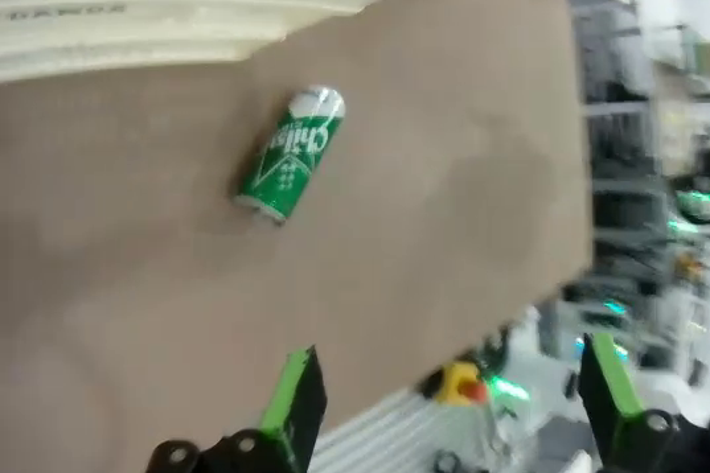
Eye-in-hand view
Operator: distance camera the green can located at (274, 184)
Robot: That's 39.6 centimetres.
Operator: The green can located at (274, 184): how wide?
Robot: Around 4.7 centimetres, I'd say.
